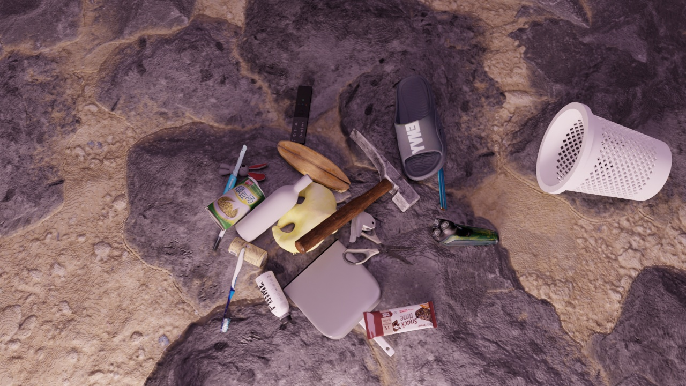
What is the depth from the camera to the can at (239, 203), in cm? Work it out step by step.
Edges: (213, 220), (259, 186)
True size across the line of sight ≈ 12.7 cm
Size in pixels = √((259 - 213)² + (220 - 186)²) = 57 px
Focal length ≈ 490 px
Distance = focal length · true size / size in pixels = 490 · 12.7 / 57 = 109.2 cm
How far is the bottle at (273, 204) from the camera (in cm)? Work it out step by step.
Edges: (240, 236), (309, 176)
True size across the line of sight ≈ 20.1 cm
Size in pixels = √((309 - 240)² + (236 - 176)²) = 91 px
Distance = focal length · true size / size in pixels = 490 · 20.1 / 91 = 108.2 cm
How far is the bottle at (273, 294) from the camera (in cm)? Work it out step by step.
Edges: (262, 273), (287, 322)
True size across the line of sight ≈ 11.8 cm
Size in pixels = √((287 - 262)² + (322 - 273)²) = 55 px
Distance = focal length · true size / size in pixels = 490 · 11.8 / 55 = 105.1 cm
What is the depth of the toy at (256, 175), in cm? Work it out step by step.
Edges: (218, 166), (267, 166)
True size across the line of sight ≈ 11.3 cm
Size in pixels = 267 - 218 = 49 px
Distance = focal length · true size / size in pixels = 490 · 11.3 / 49 = 113.0 cm
